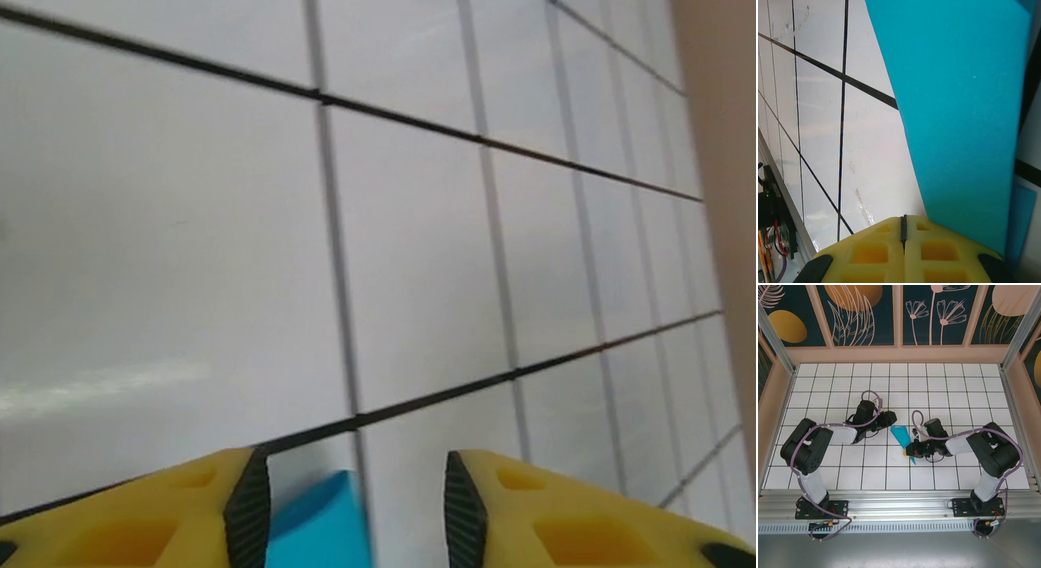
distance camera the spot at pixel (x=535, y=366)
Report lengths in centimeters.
28 centimetres
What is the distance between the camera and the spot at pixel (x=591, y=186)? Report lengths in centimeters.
36 centimetres
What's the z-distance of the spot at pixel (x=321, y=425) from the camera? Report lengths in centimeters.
17 centimetres
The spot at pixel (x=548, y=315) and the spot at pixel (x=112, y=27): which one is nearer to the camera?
the spot at pixel (x=112, y=27)
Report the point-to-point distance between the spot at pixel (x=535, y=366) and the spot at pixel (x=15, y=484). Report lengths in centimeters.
21 centimetres
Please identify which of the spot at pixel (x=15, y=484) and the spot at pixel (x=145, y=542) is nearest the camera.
the spot at pixel (x=145, y=542)
